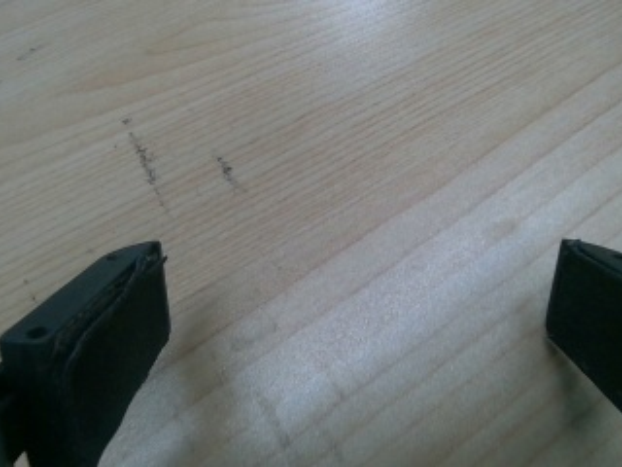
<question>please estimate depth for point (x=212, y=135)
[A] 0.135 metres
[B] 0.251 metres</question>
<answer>[A]</answer>
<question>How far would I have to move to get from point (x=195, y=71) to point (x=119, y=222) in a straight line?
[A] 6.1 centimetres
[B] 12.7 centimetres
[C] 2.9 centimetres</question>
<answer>[A]</answer>
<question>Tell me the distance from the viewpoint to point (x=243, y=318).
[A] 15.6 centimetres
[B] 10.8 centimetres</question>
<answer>[B]</answer>
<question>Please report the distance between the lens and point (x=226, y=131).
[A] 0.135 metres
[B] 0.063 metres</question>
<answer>[A]</answer>
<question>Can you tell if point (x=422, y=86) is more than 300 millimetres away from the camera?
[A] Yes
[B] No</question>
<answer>[B]</answer>
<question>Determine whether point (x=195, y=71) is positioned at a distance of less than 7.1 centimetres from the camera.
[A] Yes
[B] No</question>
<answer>[B]</answer>
